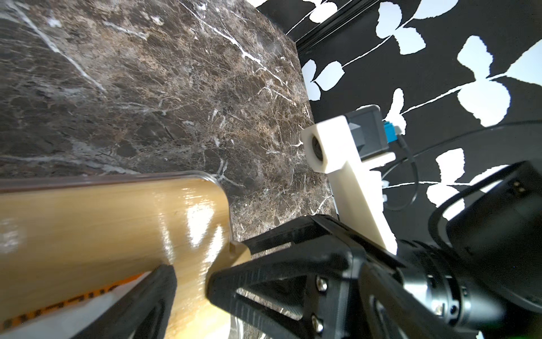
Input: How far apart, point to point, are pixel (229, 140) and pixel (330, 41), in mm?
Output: 552 millimetres
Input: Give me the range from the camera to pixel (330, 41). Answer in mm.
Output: 632 millimetres
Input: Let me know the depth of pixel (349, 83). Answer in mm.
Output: 605 millimetres
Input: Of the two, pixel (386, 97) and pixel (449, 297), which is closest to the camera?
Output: pixel (449, 297)
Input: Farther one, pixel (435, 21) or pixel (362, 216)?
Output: pixel (435, 21)
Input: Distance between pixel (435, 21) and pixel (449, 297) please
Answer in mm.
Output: 625 millimetres
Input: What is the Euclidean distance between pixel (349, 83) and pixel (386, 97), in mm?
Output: 117 millimetres
